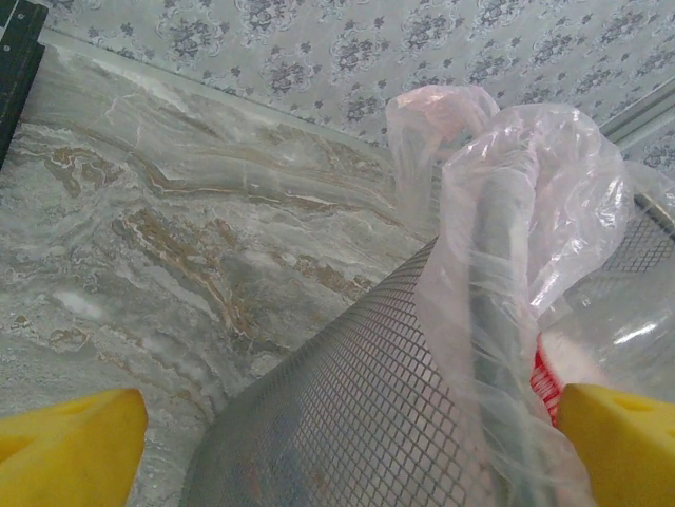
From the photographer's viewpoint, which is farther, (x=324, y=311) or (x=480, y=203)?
(x=324, y=311)

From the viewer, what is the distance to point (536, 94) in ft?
1.999

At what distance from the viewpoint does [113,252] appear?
1.053 feet

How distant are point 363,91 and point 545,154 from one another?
18.41 inches

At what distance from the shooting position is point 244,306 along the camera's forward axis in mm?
365

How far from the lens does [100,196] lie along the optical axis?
1.101ft

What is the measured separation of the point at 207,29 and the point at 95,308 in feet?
1.016

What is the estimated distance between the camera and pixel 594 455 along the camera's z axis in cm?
8.0

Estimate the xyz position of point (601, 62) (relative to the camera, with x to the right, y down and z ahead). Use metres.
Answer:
(0.365, -0.269, 0.576)

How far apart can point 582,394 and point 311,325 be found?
1.068 feet

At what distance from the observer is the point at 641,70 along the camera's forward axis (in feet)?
1.981

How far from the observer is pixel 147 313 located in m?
0.315

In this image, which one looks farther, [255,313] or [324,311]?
[324,311]

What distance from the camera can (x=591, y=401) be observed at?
80mm

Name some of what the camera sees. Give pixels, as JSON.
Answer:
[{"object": "thin clear bag", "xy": [527, 211]}]

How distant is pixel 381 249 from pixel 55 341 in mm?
341

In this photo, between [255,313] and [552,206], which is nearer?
[552,206]

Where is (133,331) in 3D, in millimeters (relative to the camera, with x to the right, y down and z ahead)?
(-154, 57, 303)
